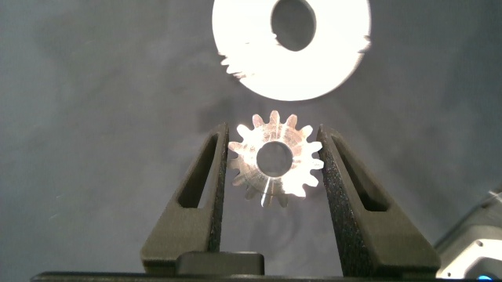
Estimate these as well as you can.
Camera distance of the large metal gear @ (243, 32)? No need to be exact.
The depth of the large metal gear @ (243, 32) is 9 inches.
